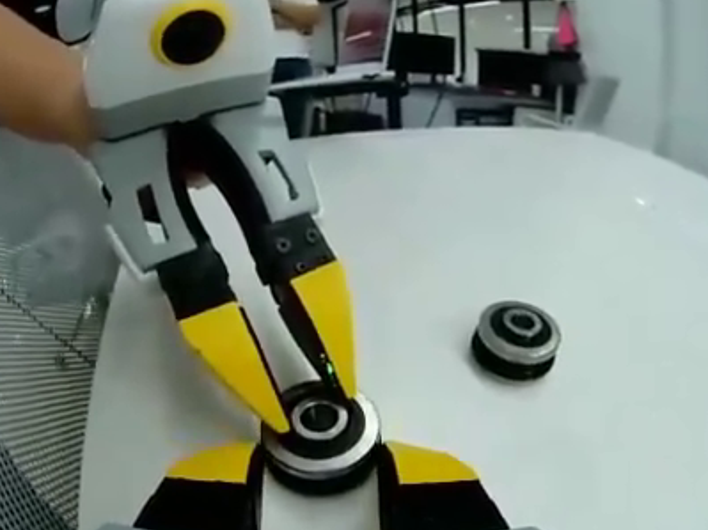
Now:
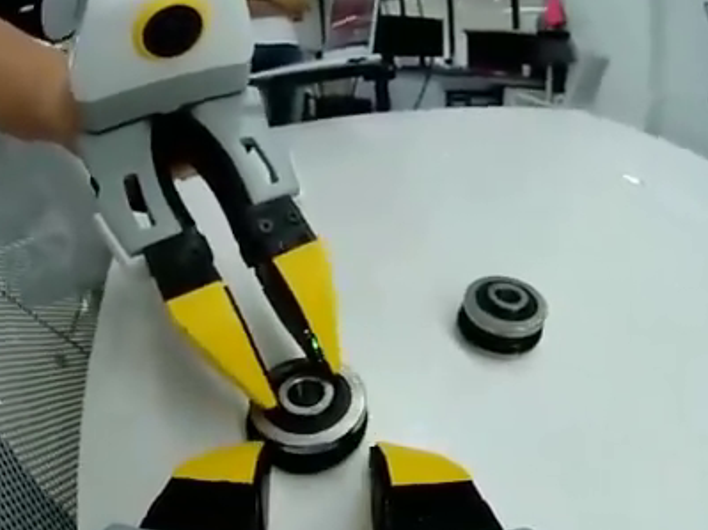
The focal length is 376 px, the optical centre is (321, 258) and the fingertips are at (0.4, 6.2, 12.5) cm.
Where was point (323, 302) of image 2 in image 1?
[340, 325]
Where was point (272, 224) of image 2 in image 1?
[290, 243]
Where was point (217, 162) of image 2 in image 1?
[235, 175]
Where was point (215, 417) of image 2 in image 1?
[224, 435]
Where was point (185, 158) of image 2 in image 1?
[200, 168]
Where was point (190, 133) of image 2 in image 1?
[208, 144]
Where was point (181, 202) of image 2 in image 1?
[196, 216]
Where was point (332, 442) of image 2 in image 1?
[344, 468]
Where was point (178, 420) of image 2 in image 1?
[185, 436]
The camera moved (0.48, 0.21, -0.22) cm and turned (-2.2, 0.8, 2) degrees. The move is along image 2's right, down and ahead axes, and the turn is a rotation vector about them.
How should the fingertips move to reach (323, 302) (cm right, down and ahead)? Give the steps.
Same point in image 1: (340, 325)
Lens distortion: small
Without the rotation = (340, 325) rotated by (2.2, -0.8, -2) degrees = (337, 310)
Parallax in x = 337 - 323 = 14 px
Pixels from centre = 337 - 321 = 16 px
Depth = (focal length * move right - pixels from centre * move ahead) / parallax = (376 * 0.48 - 16 * (-0.22)) / 14 = (180.48 - (-3.52)) / 14 = 184 / 14 = 13.1 cm
Right of the camera = (x - centre x) * depth / focal length = (323 - 321) * 13.1 / 376 = 0.1 cm
Down from the camera = (y - centre y) * depth / focal length = (302 - 258) * 13.1 / 376 = 1.5 cm
Offset = (right, down, depth) - fingertips = (0.1, 1.5, 13.1) - (0.4, 6.2, 12.5) = (-0.3, -4.7, 0.6) cm
Between the fingers? no
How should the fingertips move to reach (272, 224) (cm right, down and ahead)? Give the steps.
Same point in image 1: (290, 243)
Lens distortion: small
Without the rotation = (290, 243) rotated by (2.2, -0.8, -2) degrees = (284, 230)
Parallax in x = 284 - 272 = 12 px
Pixels from centre = 284 - 321 = -37 px
Depth = (focal length * move right - pixels from centre * move ahead) / parallax = (376 * 0.48 - (-37) * (-0.22)) / 12 = (180.48 - 8.14) / 12 = 172.34 / 12 = 14.4 cm
Right of the camera = (x - centre x) * depth / focal length = (272 - 321) * 14.4 / 376 = -1.9 cm
Down from the camera = (y - centre y) * depth / focal length = (224 - 258) * 14.4 / 376 = -1.3 cm
Offset = (right, down, depth) - fingertips = (-1.9, -1.3, 14.4) - (0.4, 6.2, 12.5) = (-2.3, -7.5, 1.9) cm
Between the fingers? no
